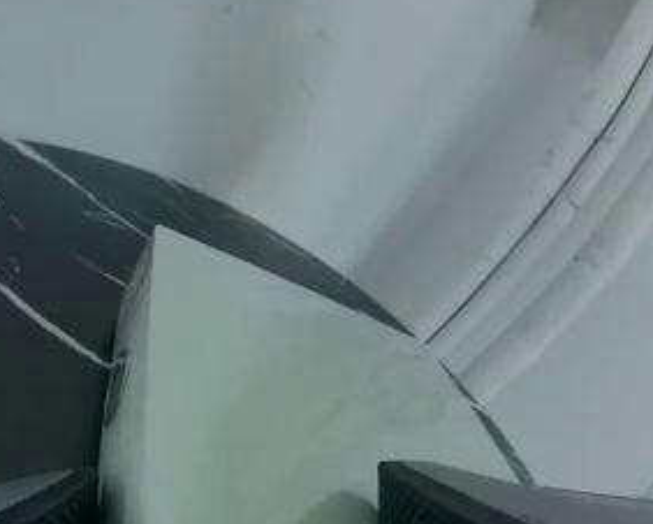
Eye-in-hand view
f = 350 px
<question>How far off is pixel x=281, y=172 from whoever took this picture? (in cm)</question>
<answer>Roughly 59.4 cm.</answer>
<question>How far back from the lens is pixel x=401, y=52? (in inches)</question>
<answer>Pixel x=401, y=52 sits about 24.0 in away.</answer>
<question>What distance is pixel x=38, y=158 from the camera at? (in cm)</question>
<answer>I'd estimate 25.4 cm.</answer>
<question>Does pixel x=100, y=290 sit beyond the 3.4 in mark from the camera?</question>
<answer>yes</answer>
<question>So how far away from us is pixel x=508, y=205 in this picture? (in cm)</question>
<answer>Estimated at 72.8 cm.</answer>
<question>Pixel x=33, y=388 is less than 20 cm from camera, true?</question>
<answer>yes</answer>
